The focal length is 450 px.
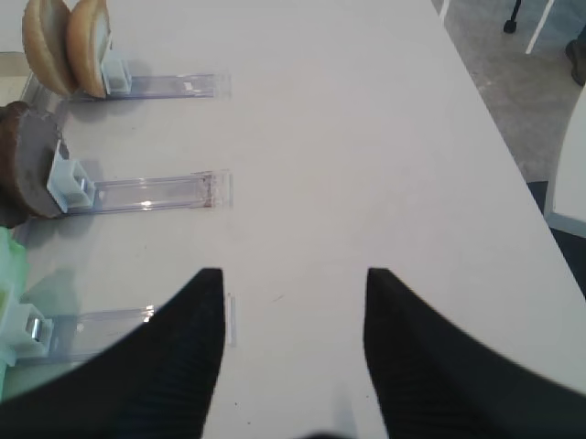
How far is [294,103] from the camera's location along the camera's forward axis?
1.572 feet

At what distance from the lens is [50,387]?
65 mm

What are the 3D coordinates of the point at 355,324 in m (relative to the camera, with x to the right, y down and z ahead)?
(0.044, 0.088, 0.331)

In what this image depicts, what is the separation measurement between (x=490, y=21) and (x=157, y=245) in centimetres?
222.1

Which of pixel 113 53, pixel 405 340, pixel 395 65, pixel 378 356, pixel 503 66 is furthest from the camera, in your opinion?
pixel 503 66

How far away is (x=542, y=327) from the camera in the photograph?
332 millimetres

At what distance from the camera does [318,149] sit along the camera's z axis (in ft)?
1.438

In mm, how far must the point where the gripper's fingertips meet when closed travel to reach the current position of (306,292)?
227

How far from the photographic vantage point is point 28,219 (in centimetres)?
37.9

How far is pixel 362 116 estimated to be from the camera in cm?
46.8

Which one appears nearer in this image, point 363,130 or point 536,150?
point 363,130

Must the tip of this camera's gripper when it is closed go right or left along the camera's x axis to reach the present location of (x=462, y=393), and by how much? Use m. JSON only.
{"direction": "right", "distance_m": 0.024}

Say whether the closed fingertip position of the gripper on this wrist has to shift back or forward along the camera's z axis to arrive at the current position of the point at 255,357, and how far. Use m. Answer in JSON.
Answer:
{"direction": "forward", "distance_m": 0.191}

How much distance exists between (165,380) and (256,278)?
0.283 m

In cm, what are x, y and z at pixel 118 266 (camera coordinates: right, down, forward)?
(-14.0, 4.9, 35.5)

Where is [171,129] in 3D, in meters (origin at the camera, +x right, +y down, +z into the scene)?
(-0.125, -0.076, 0.451)

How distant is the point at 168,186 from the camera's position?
406 mm

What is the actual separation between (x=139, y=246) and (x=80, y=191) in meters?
0.067

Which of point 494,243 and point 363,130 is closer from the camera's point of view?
point 494,243

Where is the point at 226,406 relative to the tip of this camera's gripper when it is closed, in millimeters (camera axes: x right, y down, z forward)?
(-45, 107, 172)

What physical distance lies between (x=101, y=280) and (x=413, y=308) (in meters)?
0.309

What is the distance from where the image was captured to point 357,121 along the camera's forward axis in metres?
0.464

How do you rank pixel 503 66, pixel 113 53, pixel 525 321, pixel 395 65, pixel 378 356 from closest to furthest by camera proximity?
pixel 378 356 → pixel 525 321 → pixel 113 53 → pixel 395 65 → pixel 503 66

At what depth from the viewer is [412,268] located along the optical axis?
0.360m

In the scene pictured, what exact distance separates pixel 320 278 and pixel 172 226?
0.133m

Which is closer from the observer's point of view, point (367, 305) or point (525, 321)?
point (367, 305)

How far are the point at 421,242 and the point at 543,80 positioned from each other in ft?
5.957
